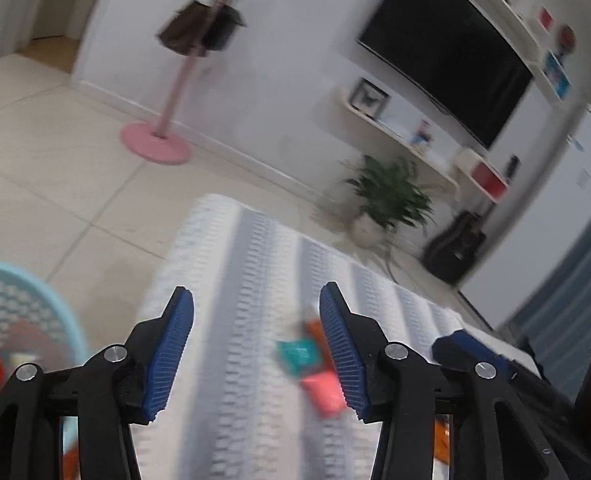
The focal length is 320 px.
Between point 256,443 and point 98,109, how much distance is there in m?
1.693

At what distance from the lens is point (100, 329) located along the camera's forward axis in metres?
0.611

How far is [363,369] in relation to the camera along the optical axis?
8.2cm

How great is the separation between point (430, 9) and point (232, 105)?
119.9 centimetres

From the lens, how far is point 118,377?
0.222 ft

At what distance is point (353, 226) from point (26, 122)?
5.716ft

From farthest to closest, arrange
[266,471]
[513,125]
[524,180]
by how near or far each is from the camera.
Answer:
[524,180] → [513,125] → [266,471]

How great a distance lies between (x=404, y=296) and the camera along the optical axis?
2.161 ft

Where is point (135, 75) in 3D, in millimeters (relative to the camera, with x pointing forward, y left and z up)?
(1352, 838, 877)

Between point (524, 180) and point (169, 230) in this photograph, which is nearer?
point (169, 230)

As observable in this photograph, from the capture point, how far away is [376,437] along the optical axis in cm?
33.5

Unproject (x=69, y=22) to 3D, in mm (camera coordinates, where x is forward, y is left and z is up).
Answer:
(1871, 2117, 2070)

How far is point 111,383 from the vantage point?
2.51 inches

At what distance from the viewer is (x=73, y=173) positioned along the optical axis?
903 mm

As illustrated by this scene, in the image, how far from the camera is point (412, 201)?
58.65 inches

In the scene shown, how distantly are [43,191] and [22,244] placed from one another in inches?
9.78

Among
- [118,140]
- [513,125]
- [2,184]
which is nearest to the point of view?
[2,184]

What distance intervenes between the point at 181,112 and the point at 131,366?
169.2cm

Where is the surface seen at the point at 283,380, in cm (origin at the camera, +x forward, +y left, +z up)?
(33.7, 1.1, -16.2)

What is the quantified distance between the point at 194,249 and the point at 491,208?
2.146 meters

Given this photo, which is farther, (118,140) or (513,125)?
(513,125)

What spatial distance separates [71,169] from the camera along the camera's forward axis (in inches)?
35.96

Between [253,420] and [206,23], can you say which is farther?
[206,23]
